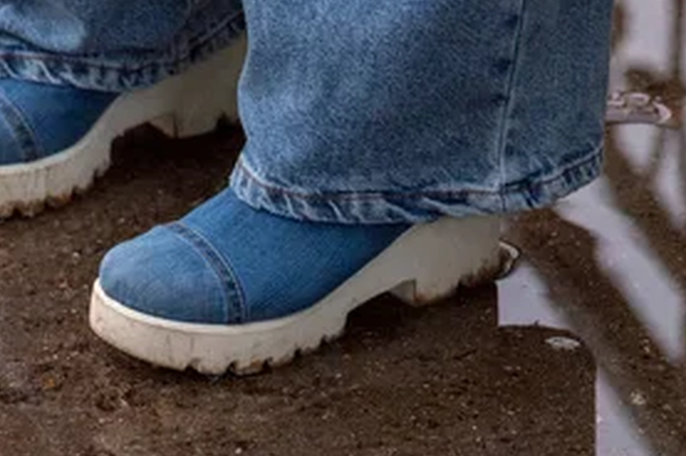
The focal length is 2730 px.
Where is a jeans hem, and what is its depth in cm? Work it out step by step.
Location: (414, 199)
Edges: (246, 204), (598, 174)
Apparent size = sqrt((598 - 246)**2 + (204 - 174)**2) = 353 px
Physical size ~ 21.2 cm
Distance = focal length * physical size / apparent size = 2730 * 21.2 / 353 = 164.0 cm
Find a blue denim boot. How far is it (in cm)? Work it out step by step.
Location: (271, 281)
Edges: (92, 311), (499, 246)
Apparent size = sqrt((499 - 92)**2 + (311 - 246)**2) = 412 px
Physical size ~ 24.7 cm
Distance = focal length * physical size / apparent size = 2730 * 24.7 / 412 = 163.7 cm
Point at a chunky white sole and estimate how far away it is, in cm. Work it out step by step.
Location: (325, 320)
Edges: (122, 350), (503, 251)
Apparent size = sqrt((503 - 122)**2 + (350 - 251)**2) = 394 px
Physical size ~ 24.1 cm
Distance = focal length * physical size / apparent size = 2730 * 24.1 / 394 = 167.0 cm
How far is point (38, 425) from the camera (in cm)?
161.2
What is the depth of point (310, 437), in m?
1.603
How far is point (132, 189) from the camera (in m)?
1.830
